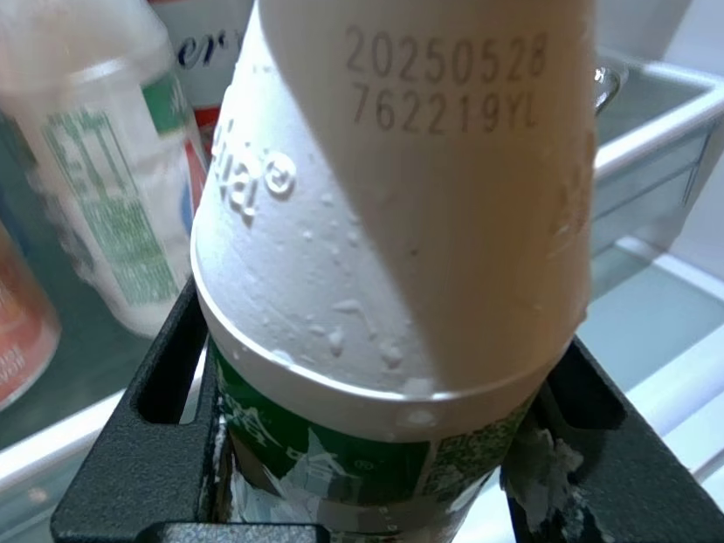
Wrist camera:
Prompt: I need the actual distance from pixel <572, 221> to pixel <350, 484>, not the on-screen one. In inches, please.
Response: The 3D distance between pixel <572, 221> and pixel <350, 484> comes to 1.8 inches.

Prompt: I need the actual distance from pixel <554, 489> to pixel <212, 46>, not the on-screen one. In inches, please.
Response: The 3D distance between pixel <554, 489> and pixel <212, 46> comes to 11.2 inches.

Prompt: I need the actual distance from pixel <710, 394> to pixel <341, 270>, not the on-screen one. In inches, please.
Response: The 3D distance between pixel <710, 394> and pixel <341, 270> comes to 11.0 inches.

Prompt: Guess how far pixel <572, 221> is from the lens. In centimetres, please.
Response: Pixel <572, 221> has a depth from the camera of 6.6 centimetres.

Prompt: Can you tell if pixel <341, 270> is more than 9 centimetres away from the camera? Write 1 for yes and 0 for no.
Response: 0

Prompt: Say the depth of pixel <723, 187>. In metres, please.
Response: Pixel <723, 187> sits 0.313 metres from the camera.

